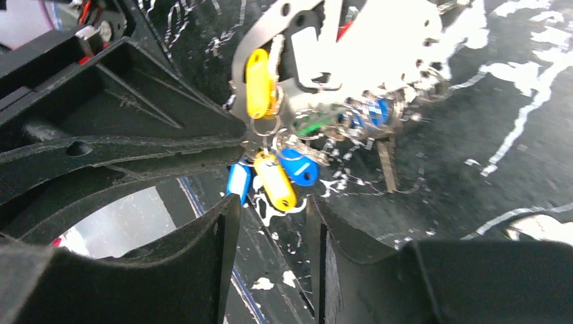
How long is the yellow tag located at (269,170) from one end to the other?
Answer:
It measures roughly 4.9 cm.
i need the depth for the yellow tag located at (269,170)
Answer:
Roughly 21.9 cm.
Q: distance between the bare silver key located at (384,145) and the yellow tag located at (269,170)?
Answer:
I get 8.7 cm.
